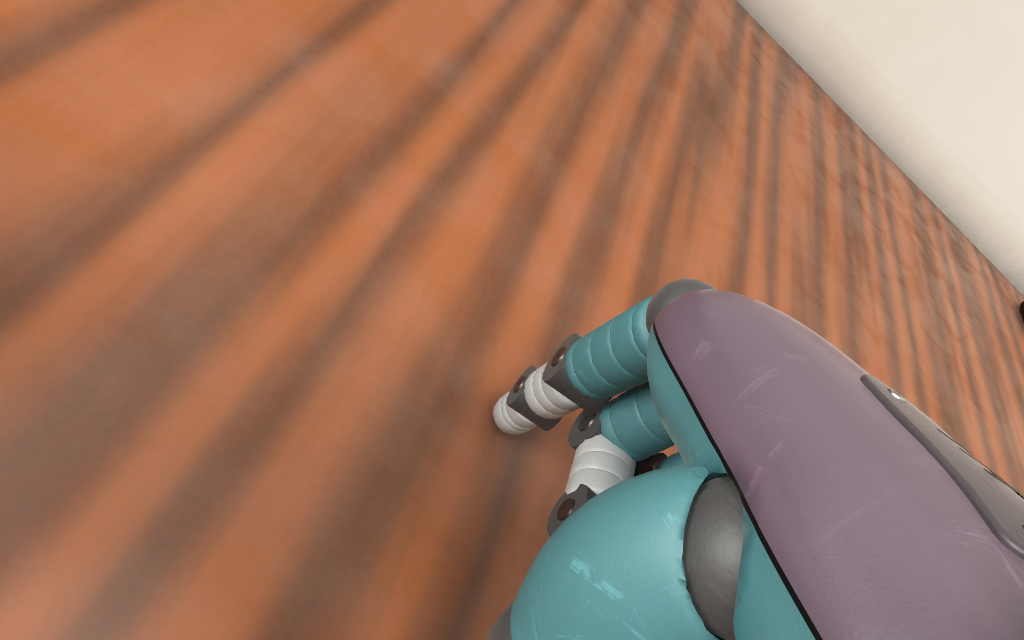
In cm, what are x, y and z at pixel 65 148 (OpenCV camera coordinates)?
(-11.5, -4.4, 17.8)

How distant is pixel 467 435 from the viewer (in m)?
0.211

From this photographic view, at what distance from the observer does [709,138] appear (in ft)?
1.410

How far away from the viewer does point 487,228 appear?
0.262 meters

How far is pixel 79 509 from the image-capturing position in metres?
0.143

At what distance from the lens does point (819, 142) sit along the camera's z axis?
22.05 inches

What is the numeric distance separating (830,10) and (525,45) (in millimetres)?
393

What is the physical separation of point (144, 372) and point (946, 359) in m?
0.522

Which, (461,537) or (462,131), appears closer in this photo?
(461,537)

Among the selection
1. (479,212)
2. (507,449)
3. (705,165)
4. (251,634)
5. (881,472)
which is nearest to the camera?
(881,472)

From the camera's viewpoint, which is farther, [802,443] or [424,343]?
[424,343]

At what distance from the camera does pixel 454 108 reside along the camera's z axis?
11.25 inches

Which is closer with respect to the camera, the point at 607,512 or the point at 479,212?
the point at 607,512

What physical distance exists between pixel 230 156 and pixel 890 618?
0.659 feet

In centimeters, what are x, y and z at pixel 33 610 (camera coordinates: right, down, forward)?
(-9.1, 5.5, 13.1)

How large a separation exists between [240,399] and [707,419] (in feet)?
0.394

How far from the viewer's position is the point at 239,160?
208 mm

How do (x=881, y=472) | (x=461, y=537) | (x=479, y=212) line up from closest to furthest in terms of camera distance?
(x=881, y=472) → (x=461, y=537) → (x=479, y=212)

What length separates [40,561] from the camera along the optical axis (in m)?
0.135

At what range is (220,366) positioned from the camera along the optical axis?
17.5cm

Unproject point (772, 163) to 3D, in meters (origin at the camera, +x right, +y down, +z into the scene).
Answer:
(0.179, -0.108, 0.474)

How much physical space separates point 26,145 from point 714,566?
0.185 meters

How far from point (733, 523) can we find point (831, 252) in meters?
0.421
